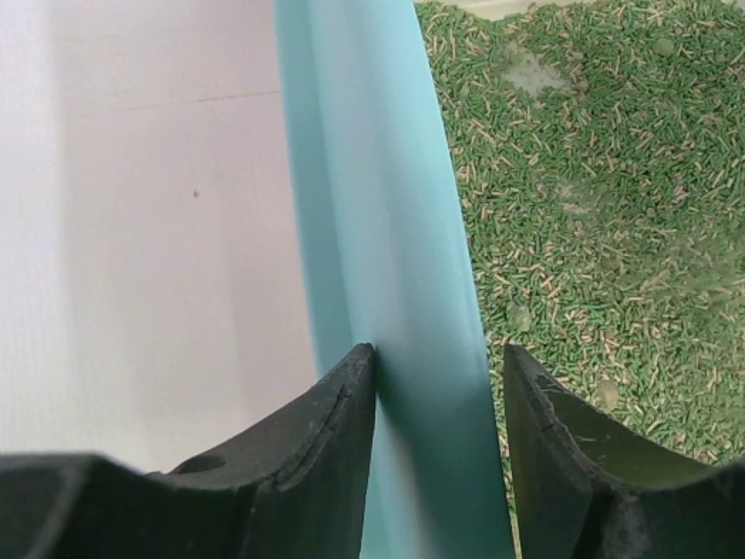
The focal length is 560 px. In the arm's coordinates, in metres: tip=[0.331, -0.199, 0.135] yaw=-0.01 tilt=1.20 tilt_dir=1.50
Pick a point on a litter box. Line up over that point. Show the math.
Litter box: pixel (384, 255)
Where the gripper would land: (439, 360)
Offset right in the picture ≈ -0.016 m
Offset up in the picture ≈ 0.020 m
Picture right, in the arm's axes = (cos(yaw), sin(yaw)) = (cos(-0.01), sin(-0.01)) = (1.000, -0.010)
Picture up, in the arm's axes = (-sin(yaw), cos(yaw)) = (0.010, 1.000)
Move = offset right * picture right + offset up * picture up = -0.016 * (1.000, -0.010) + 0.020 * (0.010, 1.000) = (-0.016, 0.020) m
New position = tip + move = (0.331, -0.199) + (-0.016, 0.020) = (0.315, -0.179) m
Distance to move = sqrt((-0.016)^2 + 0.020^2) = 0.026 m
Already lined up (within 0.02 m)? 0.026 >= 0.02, so no
